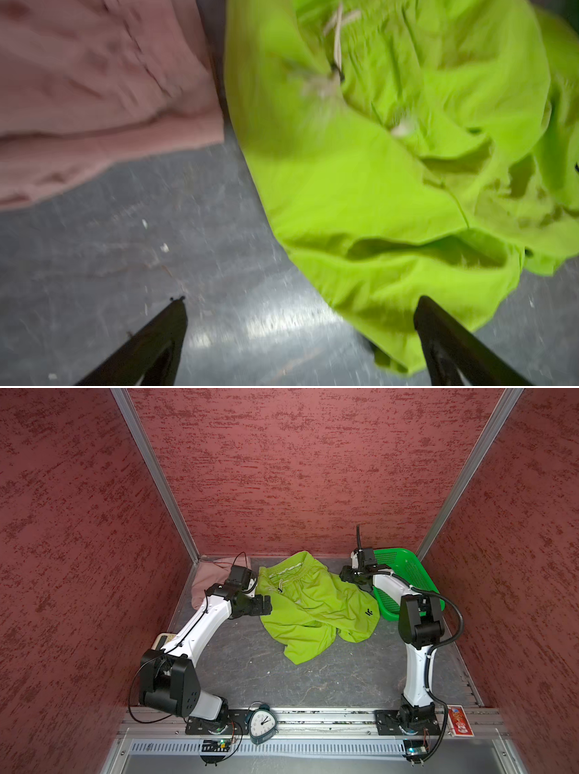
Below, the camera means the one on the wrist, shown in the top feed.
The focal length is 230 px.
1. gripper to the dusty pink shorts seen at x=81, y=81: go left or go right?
Left.
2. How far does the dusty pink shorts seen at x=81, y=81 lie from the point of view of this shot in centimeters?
About 17.1 cm.
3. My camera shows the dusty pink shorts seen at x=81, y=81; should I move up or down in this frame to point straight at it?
Up.
